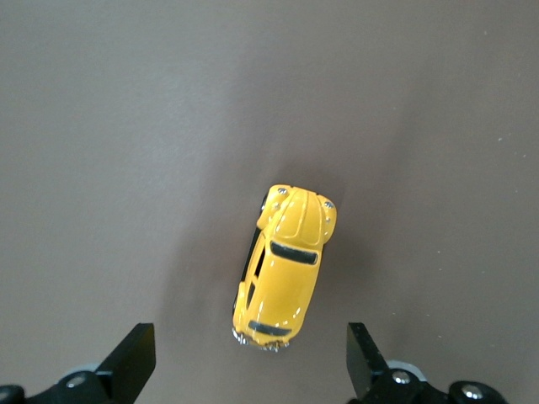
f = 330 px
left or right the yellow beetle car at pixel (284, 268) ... right
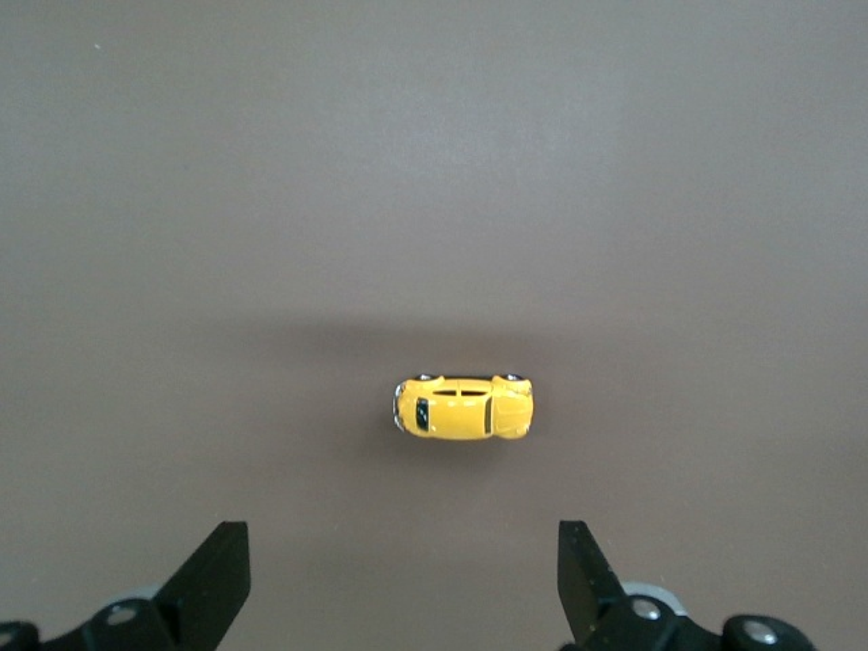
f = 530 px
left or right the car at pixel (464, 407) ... right
